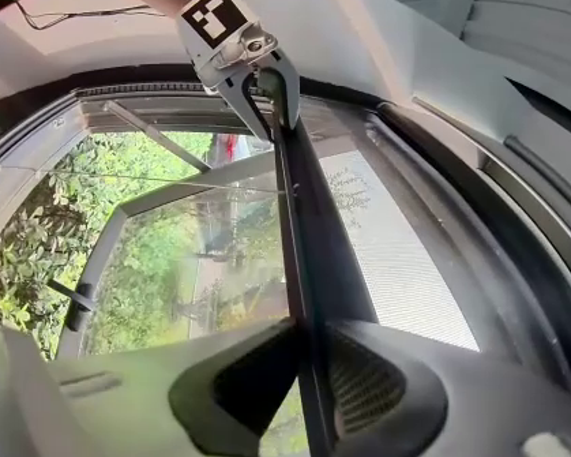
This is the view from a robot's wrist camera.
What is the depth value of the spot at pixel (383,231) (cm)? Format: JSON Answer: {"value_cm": 32}
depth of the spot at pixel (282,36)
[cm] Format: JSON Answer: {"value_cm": 33}
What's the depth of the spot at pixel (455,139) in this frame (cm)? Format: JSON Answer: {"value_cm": 55}
